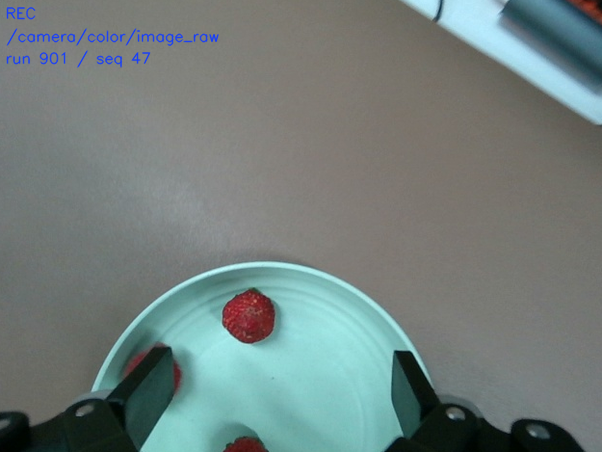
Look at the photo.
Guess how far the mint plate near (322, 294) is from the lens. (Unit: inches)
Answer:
roughly 9.0 in
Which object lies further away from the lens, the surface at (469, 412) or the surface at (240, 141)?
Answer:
the surface at (240, 141)
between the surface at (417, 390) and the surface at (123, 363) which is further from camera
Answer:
the surface at (123, 363)
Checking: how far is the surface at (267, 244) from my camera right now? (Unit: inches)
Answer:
roughly 9.9 in
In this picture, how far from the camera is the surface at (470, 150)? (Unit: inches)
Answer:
roughly 10.4 in
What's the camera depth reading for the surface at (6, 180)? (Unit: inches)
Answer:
roughly 10.2 in
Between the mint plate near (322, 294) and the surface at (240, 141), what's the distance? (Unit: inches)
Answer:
roughly 4.8 in
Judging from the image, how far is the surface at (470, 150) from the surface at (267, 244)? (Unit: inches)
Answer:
roughly 6.3 in
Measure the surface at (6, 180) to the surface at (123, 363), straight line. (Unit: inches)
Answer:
roughly 6.1 in
